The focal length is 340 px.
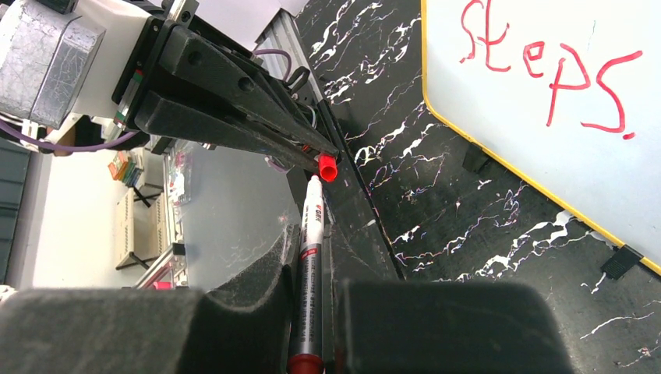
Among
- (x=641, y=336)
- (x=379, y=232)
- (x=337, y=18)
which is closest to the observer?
(x=641, y=336)

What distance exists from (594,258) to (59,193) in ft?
8.57

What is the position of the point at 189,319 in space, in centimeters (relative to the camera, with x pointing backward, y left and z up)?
(-3.2, 1.3, -1.2)

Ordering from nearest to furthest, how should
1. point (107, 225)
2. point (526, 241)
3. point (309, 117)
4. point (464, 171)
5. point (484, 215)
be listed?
point (526, 241), point (484, 215), point (464, 171), point (309, 117), point (107, 225)

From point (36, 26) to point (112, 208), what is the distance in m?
2.54

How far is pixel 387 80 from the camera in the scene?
480 mm

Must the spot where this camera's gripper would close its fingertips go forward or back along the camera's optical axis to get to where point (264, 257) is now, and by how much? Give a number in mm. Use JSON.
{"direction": "back", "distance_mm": 50}

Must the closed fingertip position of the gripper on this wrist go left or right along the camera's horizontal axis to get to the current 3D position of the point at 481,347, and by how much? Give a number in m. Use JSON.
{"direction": "right", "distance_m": 0.021}

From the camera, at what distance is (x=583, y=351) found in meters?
0.28

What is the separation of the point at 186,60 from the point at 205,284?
24.69 inches

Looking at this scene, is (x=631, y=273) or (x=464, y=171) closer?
(x=631, y=273)

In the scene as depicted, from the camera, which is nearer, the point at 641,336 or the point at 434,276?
the point at 641,336

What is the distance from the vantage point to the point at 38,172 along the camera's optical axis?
80.61 inches

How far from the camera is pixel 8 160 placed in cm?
196.5

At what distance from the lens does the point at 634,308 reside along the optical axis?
26.2cm

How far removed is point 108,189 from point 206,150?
191.4 centimetres

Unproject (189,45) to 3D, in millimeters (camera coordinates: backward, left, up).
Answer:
(-164, 69, 71)

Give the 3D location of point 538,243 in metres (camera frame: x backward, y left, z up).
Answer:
(-0.314, -0.194, -0.050)

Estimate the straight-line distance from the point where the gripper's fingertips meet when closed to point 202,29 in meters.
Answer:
0.15

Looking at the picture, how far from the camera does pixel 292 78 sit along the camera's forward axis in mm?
508

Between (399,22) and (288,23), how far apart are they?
0.29 meters

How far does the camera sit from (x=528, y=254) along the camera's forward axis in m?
0.32

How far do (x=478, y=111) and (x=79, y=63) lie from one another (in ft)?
1.01

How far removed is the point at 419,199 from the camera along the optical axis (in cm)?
40.6

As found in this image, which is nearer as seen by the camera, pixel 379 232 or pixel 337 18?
pixel 379 232

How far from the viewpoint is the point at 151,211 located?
2.35 metres

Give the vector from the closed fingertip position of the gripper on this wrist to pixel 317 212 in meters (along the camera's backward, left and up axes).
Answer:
(-0.007, -0.002, 0.008)
